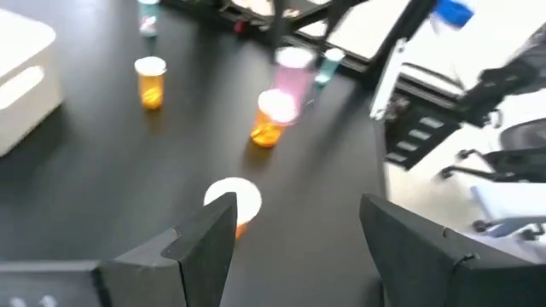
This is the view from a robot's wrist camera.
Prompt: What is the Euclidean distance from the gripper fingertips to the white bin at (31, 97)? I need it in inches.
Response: 12.8 in

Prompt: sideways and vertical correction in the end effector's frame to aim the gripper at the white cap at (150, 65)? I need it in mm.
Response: left: 159 mm and up: 45 mm

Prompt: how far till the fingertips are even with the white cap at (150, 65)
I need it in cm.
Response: 24.6 cm

